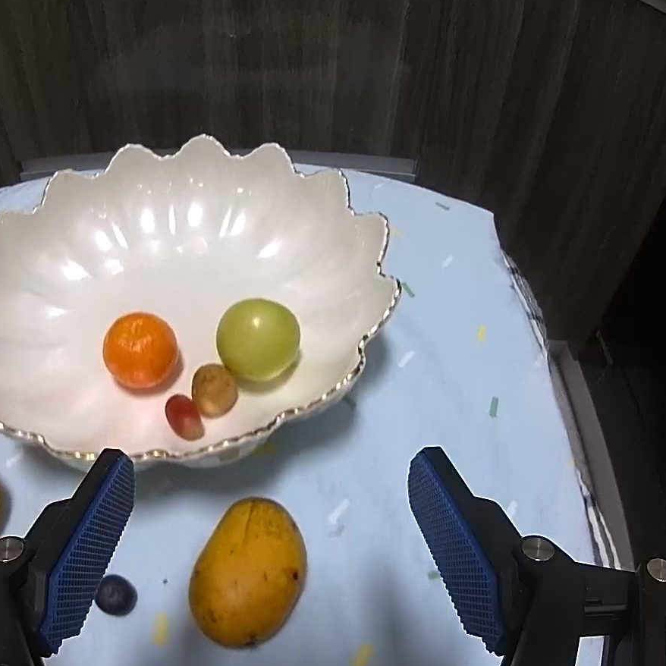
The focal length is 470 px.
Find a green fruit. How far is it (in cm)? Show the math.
Position in the image: (257, 332)
Edges: (216, 340), (300, 340)
Size in the image = 300 - 216 = 84 px
Real size ≈ 4.7 cm
Distance = focal length · real size / size in the image = 470 · 4.7 / 84 = 26.3 cm
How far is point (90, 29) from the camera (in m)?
0.46
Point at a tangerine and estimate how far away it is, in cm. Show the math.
Position in the image: (139, 343)
Edges: (140, 312), (140, 390)
Size in the image = 390 - 312 = 78 px
Real size ≈ 4.6 cm
Distance = focal length · real size / size in the image = 470 · 4.6 / 78 = 27.7 cm
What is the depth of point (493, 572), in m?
0.07
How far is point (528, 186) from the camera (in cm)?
58.0
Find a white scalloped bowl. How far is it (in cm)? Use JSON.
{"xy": [190, 233], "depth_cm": 37.0}
